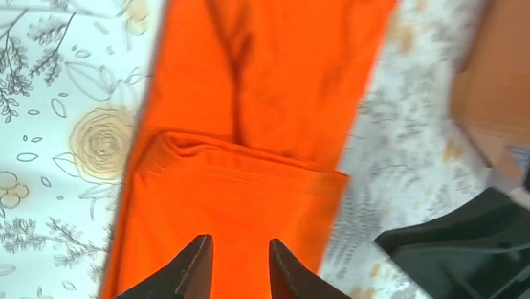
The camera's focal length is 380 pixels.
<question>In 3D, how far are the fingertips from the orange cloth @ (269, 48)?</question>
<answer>I estimate 143 millimeters.</answer>
